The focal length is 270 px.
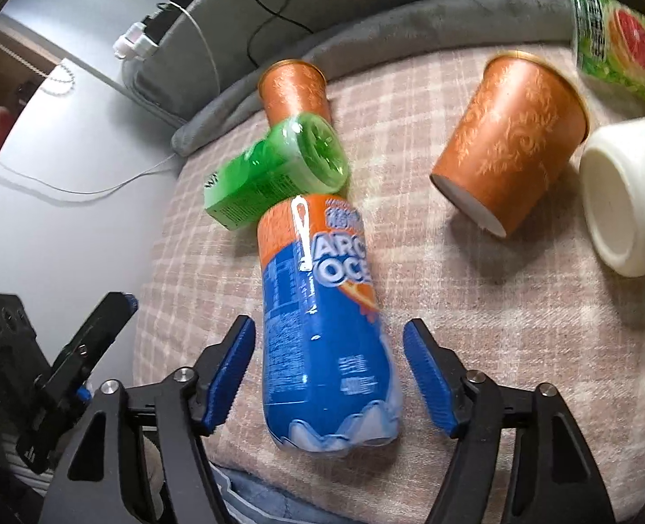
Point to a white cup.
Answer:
(628, 194)

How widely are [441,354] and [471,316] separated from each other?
0.184ft

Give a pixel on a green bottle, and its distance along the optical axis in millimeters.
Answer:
[277,177], 177 millimeters

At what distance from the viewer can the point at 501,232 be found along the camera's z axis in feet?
0.356

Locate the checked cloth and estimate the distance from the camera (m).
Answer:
(522, 326), 0.107 m

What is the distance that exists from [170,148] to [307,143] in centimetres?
47.6

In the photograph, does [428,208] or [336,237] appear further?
[428,208]

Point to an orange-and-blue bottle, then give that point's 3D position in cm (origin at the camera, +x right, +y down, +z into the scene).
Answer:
[325,326], at (0.1, 2.4, 10.1)

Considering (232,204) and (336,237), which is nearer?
(336,237)

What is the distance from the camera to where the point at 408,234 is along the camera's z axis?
0.163m

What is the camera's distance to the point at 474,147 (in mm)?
97

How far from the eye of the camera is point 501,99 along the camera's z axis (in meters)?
0.087

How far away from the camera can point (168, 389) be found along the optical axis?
0.063 m

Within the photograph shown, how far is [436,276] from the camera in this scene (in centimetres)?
14.4

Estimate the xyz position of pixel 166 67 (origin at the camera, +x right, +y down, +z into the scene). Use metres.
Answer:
(-0.260, -0.318, 0.305)

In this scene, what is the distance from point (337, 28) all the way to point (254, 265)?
28.0 centimetres

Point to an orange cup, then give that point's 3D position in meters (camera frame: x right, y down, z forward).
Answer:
[294,91], at (-0.025, -0.148, 0.202)

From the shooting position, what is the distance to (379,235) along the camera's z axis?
6.89 inches

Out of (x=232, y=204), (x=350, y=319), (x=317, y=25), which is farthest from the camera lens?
(x=317, y=25)

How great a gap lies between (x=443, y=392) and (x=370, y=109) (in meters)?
0.235

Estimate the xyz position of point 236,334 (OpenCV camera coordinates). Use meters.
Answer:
(-0.033, 0.028, 0.098)

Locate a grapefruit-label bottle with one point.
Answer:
(620, 45)

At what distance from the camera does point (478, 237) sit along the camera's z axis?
0.136 m
